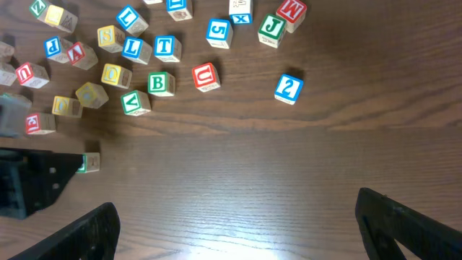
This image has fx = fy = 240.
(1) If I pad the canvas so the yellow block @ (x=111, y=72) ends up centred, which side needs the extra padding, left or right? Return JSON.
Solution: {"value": "left"}
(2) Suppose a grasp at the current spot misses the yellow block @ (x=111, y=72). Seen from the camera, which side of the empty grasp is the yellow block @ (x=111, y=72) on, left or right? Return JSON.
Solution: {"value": "left"}
